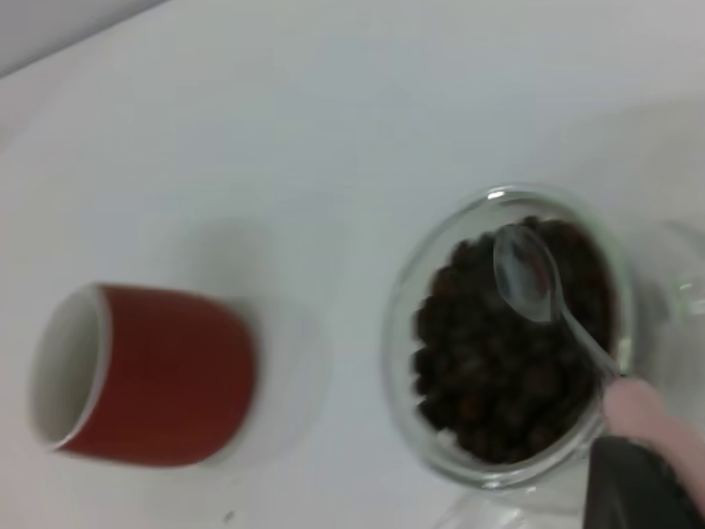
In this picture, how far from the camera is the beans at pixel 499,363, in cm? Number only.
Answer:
24.0
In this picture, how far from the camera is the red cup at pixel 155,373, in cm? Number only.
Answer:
37.9
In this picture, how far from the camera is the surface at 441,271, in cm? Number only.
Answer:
26.7
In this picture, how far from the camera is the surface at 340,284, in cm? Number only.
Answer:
39.7
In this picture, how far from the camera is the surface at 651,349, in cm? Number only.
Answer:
27.9
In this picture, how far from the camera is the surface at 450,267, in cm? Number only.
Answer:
26.4
